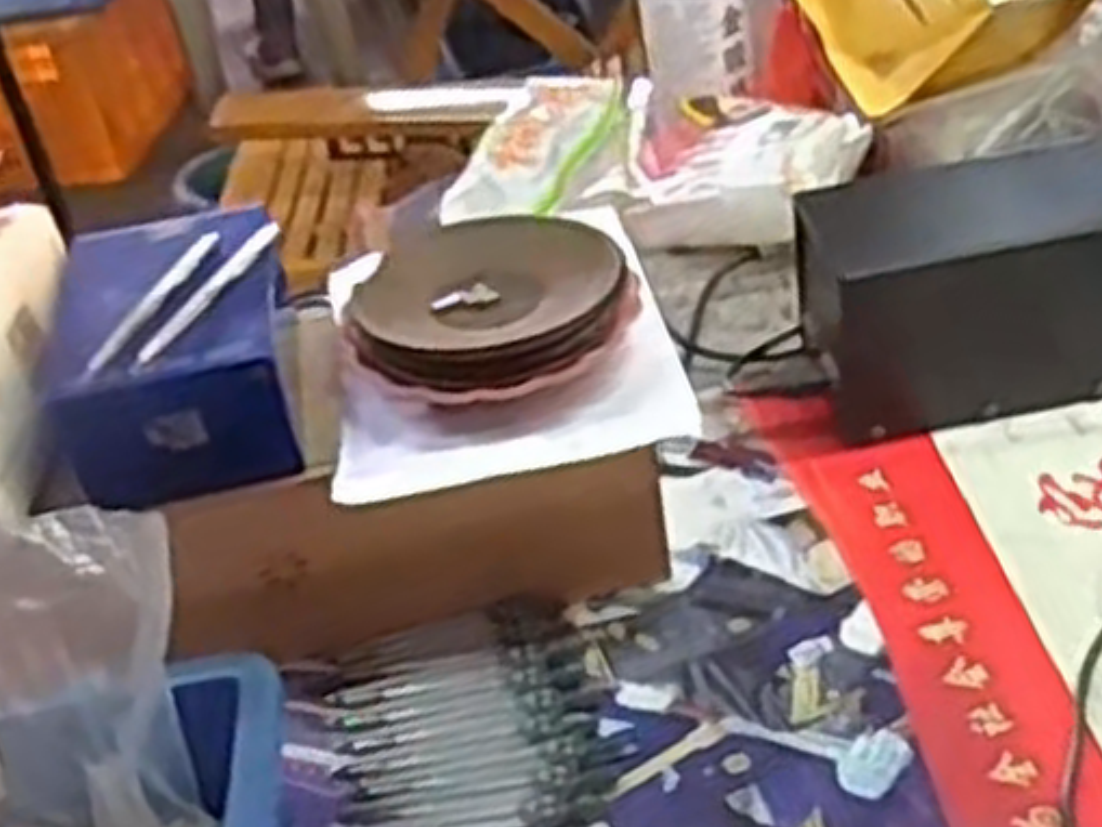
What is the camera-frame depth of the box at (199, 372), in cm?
67.7
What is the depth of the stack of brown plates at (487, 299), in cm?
68.7
